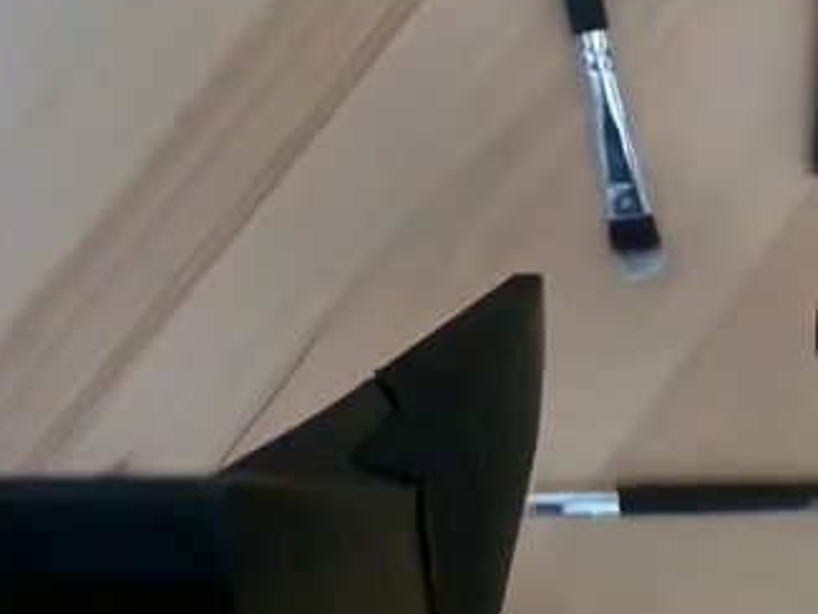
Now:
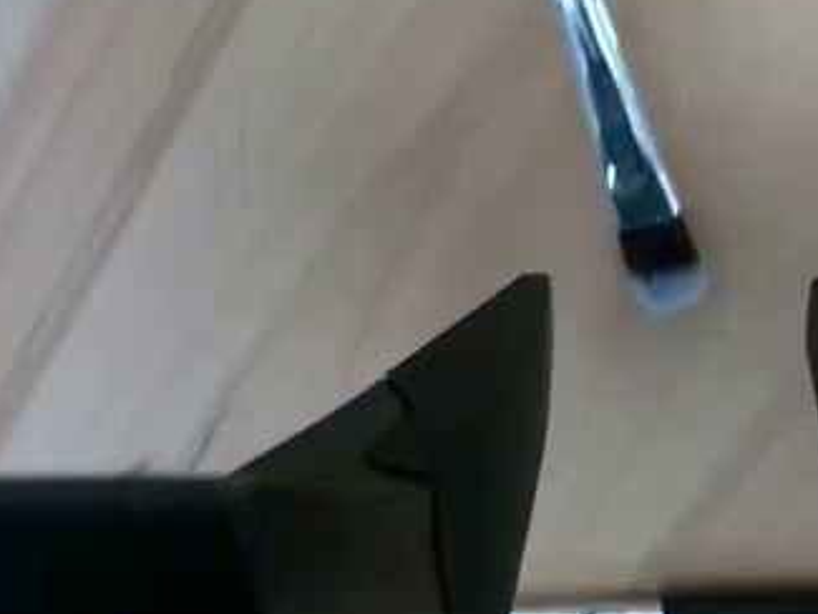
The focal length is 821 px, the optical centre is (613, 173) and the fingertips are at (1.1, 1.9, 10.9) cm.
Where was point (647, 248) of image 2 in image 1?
[625, 236]
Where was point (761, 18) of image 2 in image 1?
[705, 98]
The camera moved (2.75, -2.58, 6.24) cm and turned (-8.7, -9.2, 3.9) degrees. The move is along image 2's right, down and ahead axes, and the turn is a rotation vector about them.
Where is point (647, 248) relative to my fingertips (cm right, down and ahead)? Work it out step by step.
Same point in image 1: (625, 236)
Lens distortion: small
Corrected for the turn = (625, 236) rotated by (8.7, 9.2, -3.9) degrees = (759, 105)
Disparity in y = 105 − 248 = -143 px
Pixels from centre = 105 − 173 = -68 px
Depth = (focal length × move down − pixels from centre × move ahead) ÷ disparity = (821 × (-2.58) − (-68) × 6.24) ÷ (-143) = (-2118.18 − (-424.32)) ÷ (-143) = -1693.86 ÷ (-143) = 11.8 cm
Right of the camera = (x − centre x) × depth ÷ focal length = (647 − 613) × 11.8 ÷ 821 = 0.5 cm
Down from the camera = (y − centre y) × depth ÷ focal length = (248 − 173) × 11.8 ÷ 821 = 1.1 cm
From the fingertips = (right, down, depth) − fingertips = (0.5, 1.1, 11.8) − (1.1, 1.9, 10.9) = (-0.6, -0.8, 0.9) cm
Between the fingers? maybe
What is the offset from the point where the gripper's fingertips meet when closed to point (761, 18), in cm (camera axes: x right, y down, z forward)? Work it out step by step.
Same point in image 1: (705, 98)
Lens distortion: small
Corrected for the turn = (705, 98) rotated by (8.7, 9.2, -3.9) degrees = (837, -46)
Disparity in x = 837 − 761 = 76 px
Pixels from centre = 837 − 613 = 224 px
Depth = (focal length × move right − pixels from centre × move ahead) ÷ disparity = (821 × 2.75 − 224 × 6.24) ÷ 76 = (2257.75 − 1397.76) ÷ 76 = 859.99 ÷ 76 = 11.3 cm
Right of the camera = (x − centre x) × depth ÷ focal length = (761 − 613) × 11.3 ÷ 821 = 2.0 cm
Down from the camera = (y − centre y) × depth ÷ focal length = (18 − 173) × 11.3 ÷ 821 = -2.1 cm
From the fingertips = (right, down, depth) − fingertips = (2.0, -2.1, 11.3) − (1.1, 1.9, 10.9) = (0.9, -4.0, 0.4) cm
Between the fingers? no
